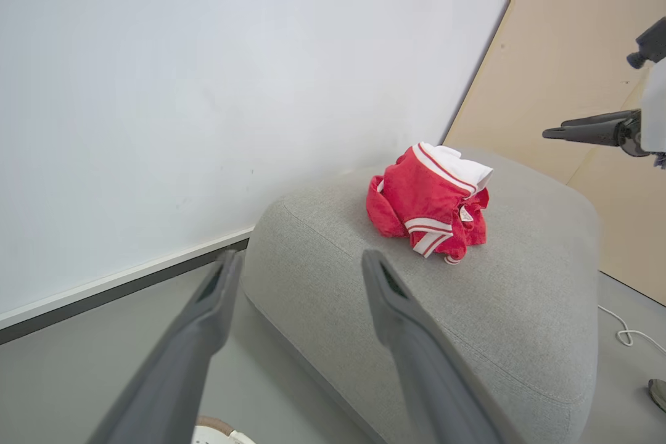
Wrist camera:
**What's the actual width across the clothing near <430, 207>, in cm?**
Maybe 16.6 cm.

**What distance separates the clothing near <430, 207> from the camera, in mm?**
I'd estimate 397 mm.

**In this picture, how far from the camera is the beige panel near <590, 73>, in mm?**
Roughly 1118 mm from the viewpoint.

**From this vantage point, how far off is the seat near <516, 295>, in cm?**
The camera is 41.6 cm from the seat near <516, 295>.

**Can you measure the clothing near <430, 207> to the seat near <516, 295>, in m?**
They're about 0.182 m apart.

